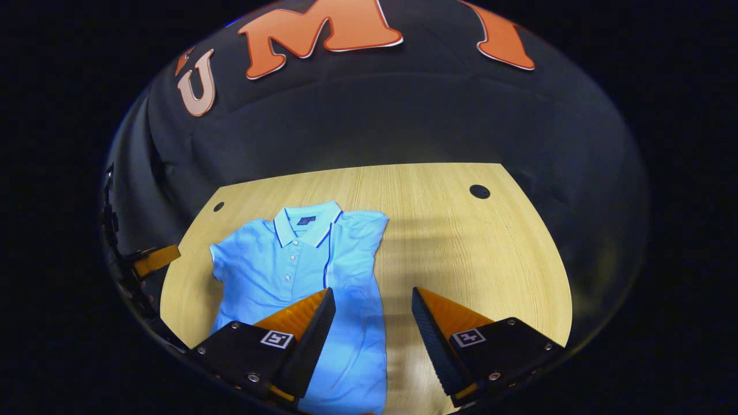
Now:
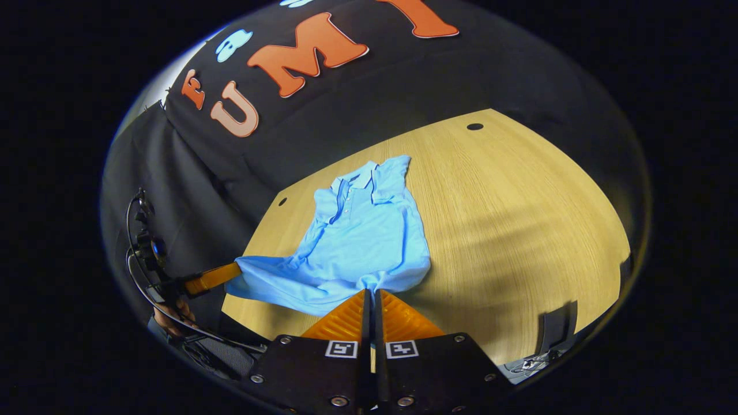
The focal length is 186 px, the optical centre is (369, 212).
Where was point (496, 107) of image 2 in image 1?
[507, 164]
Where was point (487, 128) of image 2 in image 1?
[495, 198]
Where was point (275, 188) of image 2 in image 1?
[216, 182]
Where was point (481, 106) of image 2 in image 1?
[492, 159]
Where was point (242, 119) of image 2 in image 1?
[199, 94]
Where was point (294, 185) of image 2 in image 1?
[238, 185]
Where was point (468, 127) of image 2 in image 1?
[471, 187]
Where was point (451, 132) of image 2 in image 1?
[449, 188]
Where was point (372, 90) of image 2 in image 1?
[373, 98]
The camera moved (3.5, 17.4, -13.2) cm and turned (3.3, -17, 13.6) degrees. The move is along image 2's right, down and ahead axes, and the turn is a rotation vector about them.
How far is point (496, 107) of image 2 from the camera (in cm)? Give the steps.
Match in image 1: (507, 164)
Lens distortion: too large to triangulate
Depth ≈ 44.7 cm
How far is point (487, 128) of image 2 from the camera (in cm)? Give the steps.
Match in image 1: (495, 198)
Lens distortion: too large to triangulate
Depth ≈ 39.9 cm
